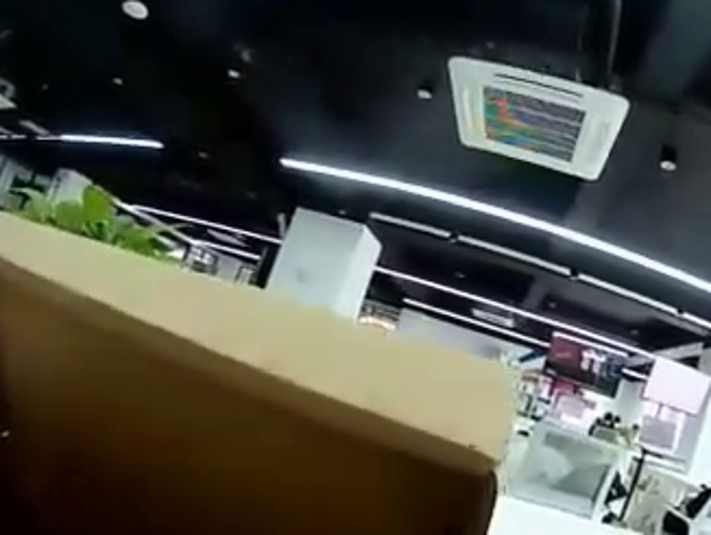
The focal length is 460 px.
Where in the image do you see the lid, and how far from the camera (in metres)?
[182, 477], 0.127 metres

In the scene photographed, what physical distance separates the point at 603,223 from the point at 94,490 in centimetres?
413.9

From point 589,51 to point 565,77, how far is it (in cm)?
20.4

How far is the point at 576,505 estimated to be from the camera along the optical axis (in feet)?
5.709

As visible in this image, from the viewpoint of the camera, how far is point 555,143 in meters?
2.529

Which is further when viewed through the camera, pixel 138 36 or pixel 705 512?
pixel 138 36

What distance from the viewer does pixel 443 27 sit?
227.3 centimetres

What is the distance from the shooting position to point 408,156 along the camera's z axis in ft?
12.515

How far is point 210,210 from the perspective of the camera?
576.1 cm

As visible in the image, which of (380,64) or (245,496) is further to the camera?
(380,64)

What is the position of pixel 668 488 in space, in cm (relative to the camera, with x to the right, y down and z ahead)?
(236.2, 162.1, 259.8)

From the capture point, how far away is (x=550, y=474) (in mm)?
1886

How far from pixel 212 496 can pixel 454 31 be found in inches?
103.28

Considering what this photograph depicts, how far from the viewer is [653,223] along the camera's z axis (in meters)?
3.228

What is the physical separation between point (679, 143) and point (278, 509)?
10.141 ft

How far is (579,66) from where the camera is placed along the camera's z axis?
211.8 cm

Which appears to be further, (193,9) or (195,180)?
(195,180)

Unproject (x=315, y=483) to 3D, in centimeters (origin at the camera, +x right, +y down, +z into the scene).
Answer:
(-1.2, 5.4, 10.8)
